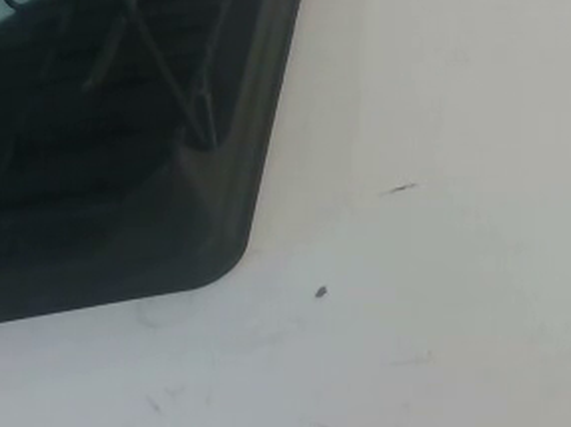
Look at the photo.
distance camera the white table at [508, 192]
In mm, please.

Depth: 350 mm.

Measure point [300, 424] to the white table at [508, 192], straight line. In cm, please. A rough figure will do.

roughly 10 cm

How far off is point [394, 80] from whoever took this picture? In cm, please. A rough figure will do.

About 41 cm.

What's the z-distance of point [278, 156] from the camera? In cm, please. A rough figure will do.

Point [278, 156] sits about 40 cm away.

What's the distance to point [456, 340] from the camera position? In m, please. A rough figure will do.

Roughly 0.31 m from the viewpoint.

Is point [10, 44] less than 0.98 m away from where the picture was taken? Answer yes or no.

yes

